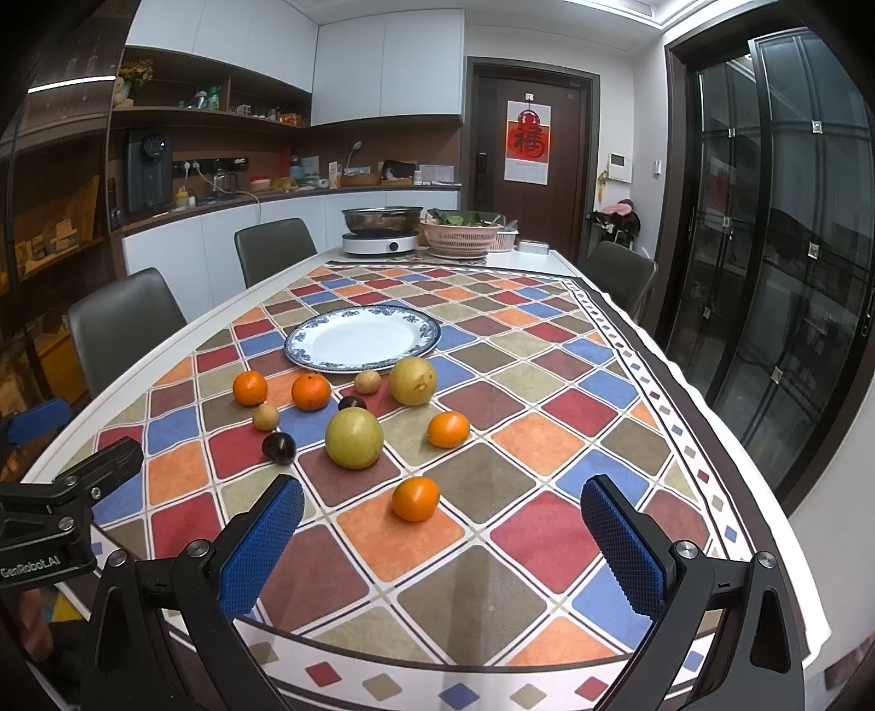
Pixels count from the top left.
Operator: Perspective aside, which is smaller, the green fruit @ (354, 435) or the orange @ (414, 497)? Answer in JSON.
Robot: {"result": "orange"}
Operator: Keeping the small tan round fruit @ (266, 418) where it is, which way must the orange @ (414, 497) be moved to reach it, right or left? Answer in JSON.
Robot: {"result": "left"}
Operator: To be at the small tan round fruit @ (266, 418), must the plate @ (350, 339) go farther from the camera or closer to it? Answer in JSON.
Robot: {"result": "closer"}
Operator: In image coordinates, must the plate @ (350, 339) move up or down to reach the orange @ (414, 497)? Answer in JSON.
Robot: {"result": "down"}
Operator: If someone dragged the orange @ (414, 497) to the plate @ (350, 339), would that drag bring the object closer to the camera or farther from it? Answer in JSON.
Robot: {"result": "farther"}
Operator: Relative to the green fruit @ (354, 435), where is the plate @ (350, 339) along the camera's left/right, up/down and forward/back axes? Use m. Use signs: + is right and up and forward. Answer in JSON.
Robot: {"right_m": -0.06, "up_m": 0.10, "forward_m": 0.22}
